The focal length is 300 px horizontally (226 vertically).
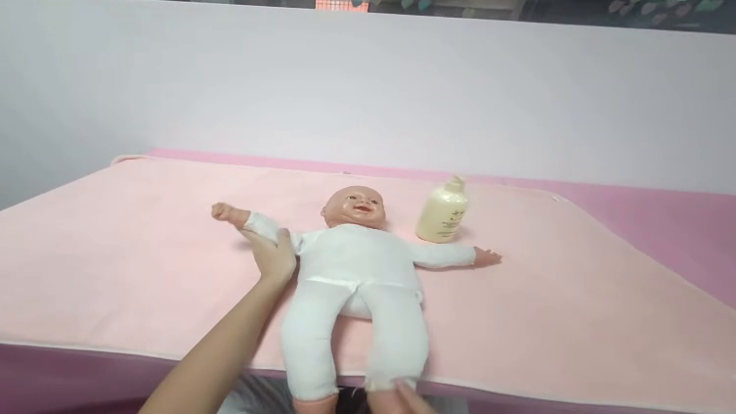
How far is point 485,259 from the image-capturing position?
55.0cm

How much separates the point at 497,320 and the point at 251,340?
31.6 centimetres

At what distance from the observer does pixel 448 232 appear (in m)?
0.599

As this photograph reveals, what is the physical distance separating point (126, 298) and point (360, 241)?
345 millimetres

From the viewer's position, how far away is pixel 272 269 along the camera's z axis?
0.405m

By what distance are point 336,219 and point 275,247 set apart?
0.446 ft

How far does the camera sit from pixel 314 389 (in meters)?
0.282

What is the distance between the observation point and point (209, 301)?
385 millimetres

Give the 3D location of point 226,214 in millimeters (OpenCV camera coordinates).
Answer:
(-219, 14, 444)

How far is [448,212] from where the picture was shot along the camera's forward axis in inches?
22.27

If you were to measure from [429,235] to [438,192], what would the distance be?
112mm

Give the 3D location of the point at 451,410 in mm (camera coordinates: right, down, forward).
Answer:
(148, 477, 543)

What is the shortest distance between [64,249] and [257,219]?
0.325 metres

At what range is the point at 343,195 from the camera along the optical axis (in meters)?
0.556

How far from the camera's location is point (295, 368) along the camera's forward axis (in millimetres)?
292

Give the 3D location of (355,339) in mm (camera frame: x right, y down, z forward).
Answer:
(-16, 212, 361)

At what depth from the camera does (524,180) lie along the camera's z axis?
106.7cm
